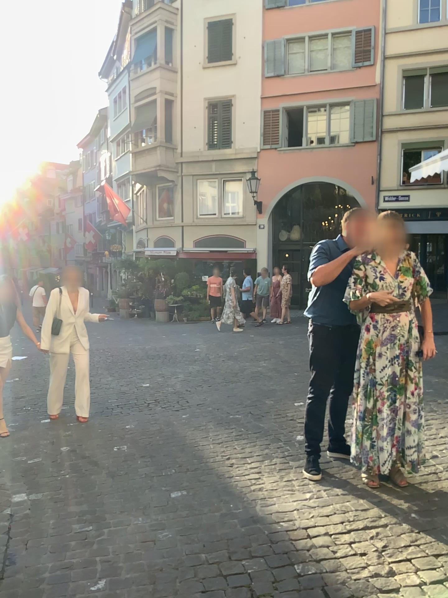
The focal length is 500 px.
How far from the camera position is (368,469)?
127 inches

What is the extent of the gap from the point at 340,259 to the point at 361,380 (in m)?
0.81

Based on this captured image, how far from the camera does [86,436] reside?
448 cm

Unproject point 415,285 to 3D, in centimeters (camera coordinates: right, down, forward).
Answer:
(125, -5, 321)

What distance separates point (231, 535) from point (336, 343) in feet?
4.76

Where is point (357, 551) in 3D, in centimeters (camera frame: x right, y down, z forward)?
(67, 128, 246)

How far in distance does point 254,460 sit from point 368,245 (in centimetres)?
179

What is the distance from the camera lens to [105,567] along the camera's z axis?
238cm

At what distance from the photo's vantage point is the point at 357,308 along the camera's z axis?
3.27 meters

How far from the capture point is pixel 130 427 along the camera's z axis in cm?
469

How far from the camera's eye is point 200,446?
4090mm

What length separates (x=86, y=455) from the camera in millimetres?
3977

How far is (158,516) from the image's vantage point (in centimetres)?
290

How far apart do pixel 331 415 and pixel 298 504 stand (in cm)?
86

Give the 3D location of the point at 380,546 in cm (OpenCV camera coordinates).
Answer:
(79, 128, 249)

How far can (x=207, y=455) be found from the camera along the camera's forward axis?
3.87 metres

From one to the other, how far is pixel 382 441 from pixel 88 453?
2302 millimetres
